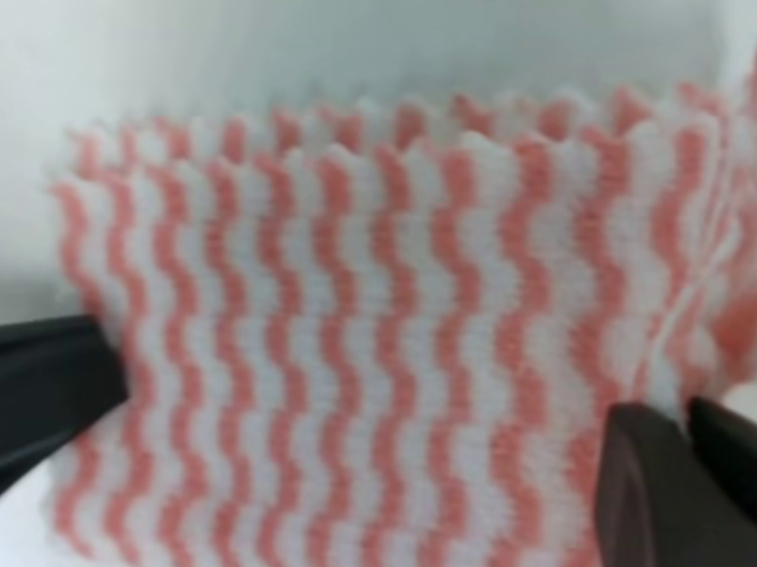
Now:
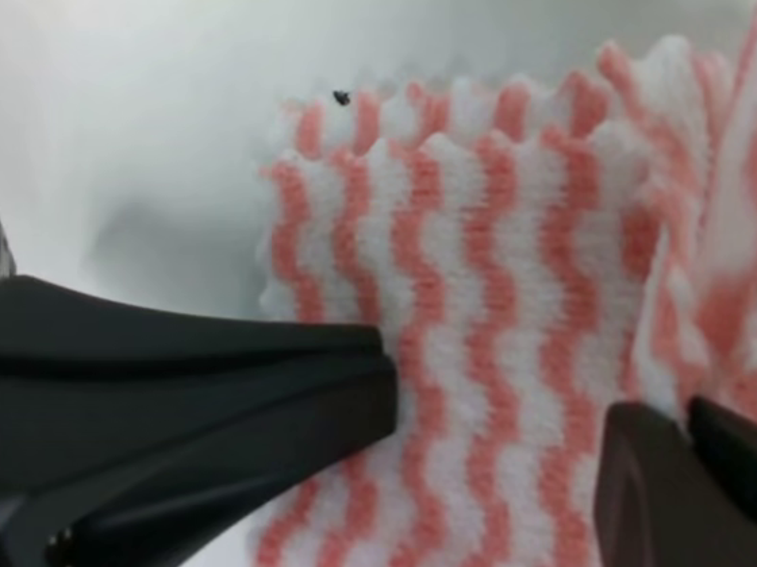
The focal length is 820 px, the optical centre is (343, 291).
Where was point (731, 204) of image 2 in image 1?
[379, 198]
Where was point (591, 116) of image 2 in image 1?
[290, 141]
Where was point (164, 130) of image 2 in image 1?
out of view
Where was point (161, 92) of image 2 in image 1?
out of view
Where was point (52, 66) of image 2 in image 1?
out of view
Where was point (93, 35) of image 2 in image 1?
out of view
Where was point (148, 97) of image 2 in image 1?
out of view
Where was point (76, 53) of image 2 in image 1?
out of view
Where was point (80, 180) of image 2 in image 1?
out of view
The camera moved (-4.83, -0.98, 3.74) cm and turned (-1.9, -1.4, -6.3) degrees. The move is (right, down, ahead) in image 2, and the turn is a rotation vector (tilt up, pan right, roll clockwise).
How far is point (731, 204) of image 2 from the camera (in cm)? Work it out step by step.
Same point in image 1: (379, 198)
Lens distortion: small
Without the rotation = (379, 198) rotated by (1.9, 1.4, 6.3) degrees = (411, 176)
Shift in x = 411 − 731 = -320 px
Pixels from centre = 411 − 343 = 68 px
Depth = (focal length × move right − pixels from centre × move ahead) / shift = (820 × (-4.83) − 68 × 3.74) / (-320) = (-3960.6 − 254.32) / (-320) = -4214.92 / (-320) = 13.2 cm
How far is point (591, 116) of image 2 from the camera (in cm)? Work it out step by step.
Same point in image 1: (290, 141)
Lens distortion: small
Without the rotation = (290, 141) rotated by (1.9, 1.4, 6.3) degrees = (328, 109)
Shift in x = 328 − 591 = -263 px
Pixels from centre = 328 − 343 = -15 px
Depth = (focal length × move right − pixels from centre × move ahead) / shift = (820 × (-4.83) − (-15) × 3.74) / (-263) = (-3960.6 − (-56.1)) / (-263) = -3904.5 / (-263) = 14.8 cm
